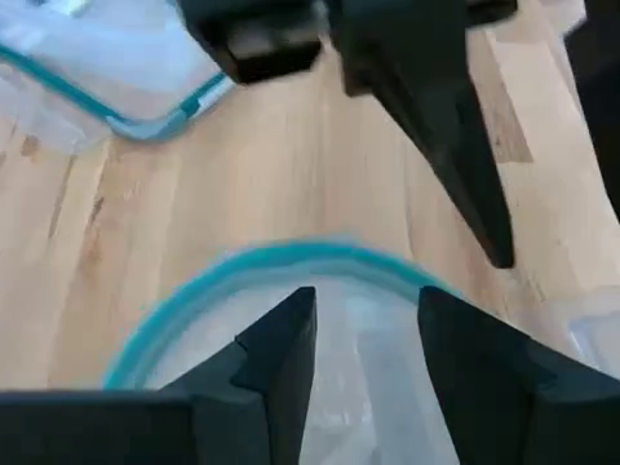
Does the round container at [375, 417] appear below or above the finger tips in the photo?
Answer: Below.
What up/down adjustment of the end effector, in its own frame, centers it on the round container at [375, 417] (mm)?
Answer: 80 mm down.
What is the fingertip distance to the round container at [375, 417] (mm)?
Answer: 93 mm.
